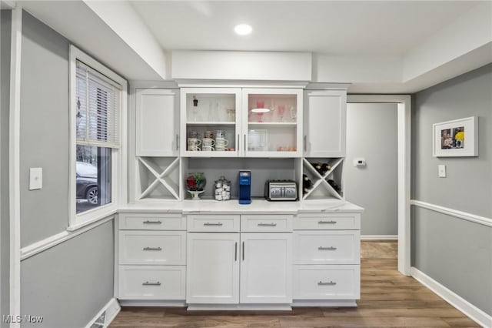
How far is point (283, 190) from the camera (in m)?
2.561
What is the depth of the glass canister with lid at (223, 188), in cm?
264.6
